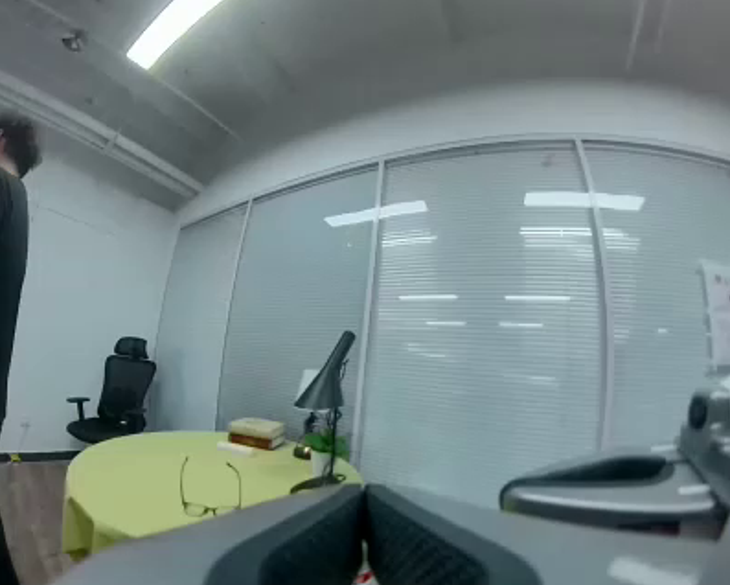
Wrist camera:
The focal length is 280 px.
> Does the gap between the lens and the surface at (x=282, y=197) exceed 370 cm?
no
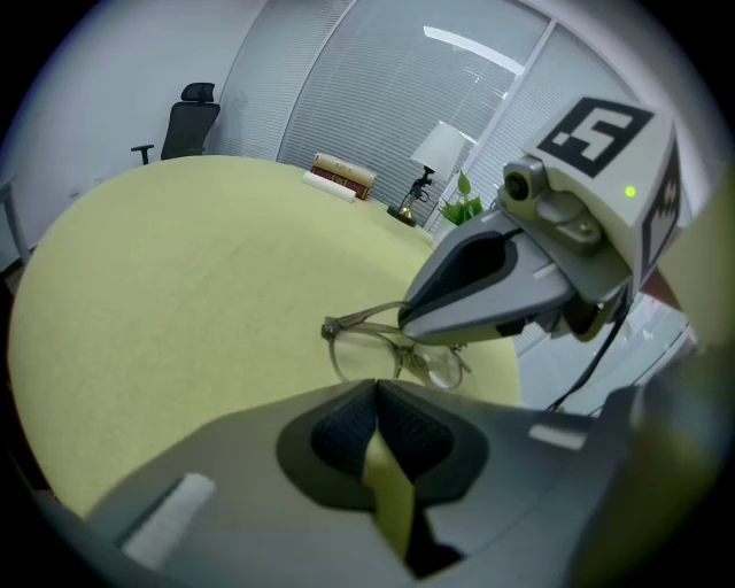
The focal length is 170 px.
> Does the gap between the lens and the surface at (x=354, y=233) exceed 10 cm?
yes
